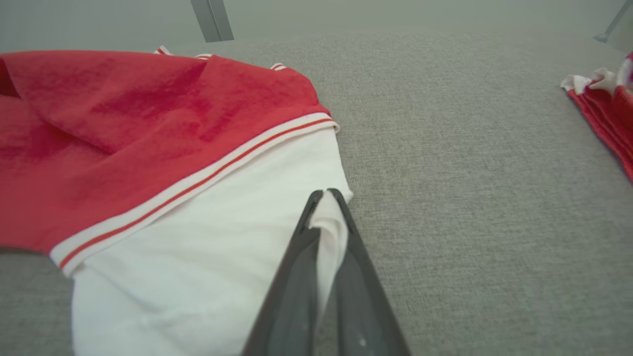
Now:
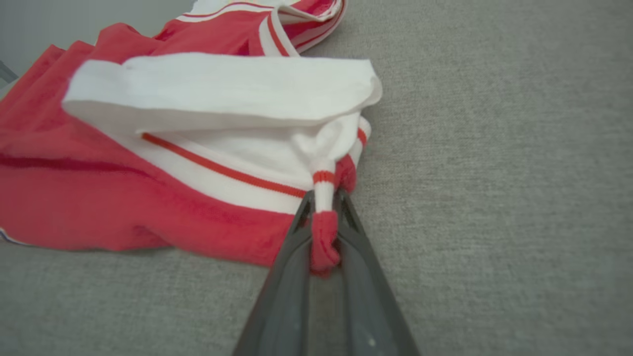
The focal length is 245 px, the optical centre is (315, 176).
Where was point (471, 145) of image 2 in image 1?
[382, 201]
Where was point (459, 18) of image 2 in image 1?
[381, 86]
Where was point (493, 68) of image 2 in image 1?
[403, 134]
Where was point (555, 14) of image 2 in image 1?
[454, 86]
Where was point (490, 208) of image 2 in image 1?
[394, 254]
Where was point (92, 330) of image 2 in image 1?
out of view
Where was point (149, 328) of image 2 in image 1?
out of view
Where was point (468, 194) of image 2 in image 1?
[378, 243]
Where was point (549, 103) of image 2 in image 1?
[441, 165]
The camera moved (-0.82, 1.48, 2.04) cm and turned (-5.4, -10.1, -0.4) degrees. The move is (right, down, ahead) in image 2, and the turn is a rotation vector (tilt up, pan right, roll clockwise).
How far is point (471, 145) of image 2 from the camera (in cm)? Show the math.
Match in image 1: (382, 201)
Lens distortion: small
With the camera's turn undone = (382, 201) rotated by (5.4, 10.1, 0.4) degrees = (431, 179)
Disparity in x = 431 - 471 = -40 px
Pixels from centre = 431 - 315 = 116 px
Depth = (focal length · move right - pixels from centre · move ahead) / disparity = (245 · (-0.82) - 116 · 2.04) / (-40) = (-200.9 - 236.64) / (-40) = -437.54 / (-40) = 10.9 cm
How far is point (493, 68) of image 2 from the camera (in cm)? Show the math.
Match in image 1: (403, 134)
Lens distortion: small
With the camera's turn undone = (403, 134) rotated by (5.4, 10.1, 0.4) degrees = (459, 106)
Disparity in y = 106 - 68 = 38 px
Pixels from centre = 106 - 176 = -70 px
Depth = (focal length · move down - pixels from centre · move ahead) / disparity = (245 · 1.48 - (-70) · 2.04) / 38 = (362.6 - (-142.8)) / 38 = 505.4 / 38 = 13.3 cm
